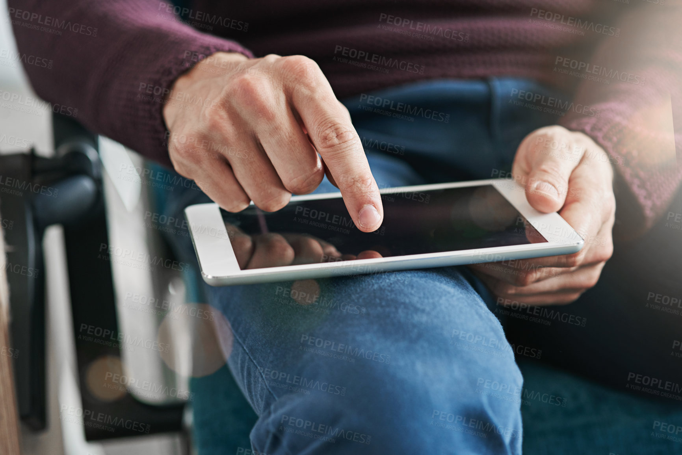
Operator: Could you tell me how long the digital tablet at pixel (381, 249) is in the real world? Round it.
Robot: 0.19 m
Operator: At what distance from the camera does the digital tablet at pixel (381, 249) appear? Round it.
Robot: 0.35 m
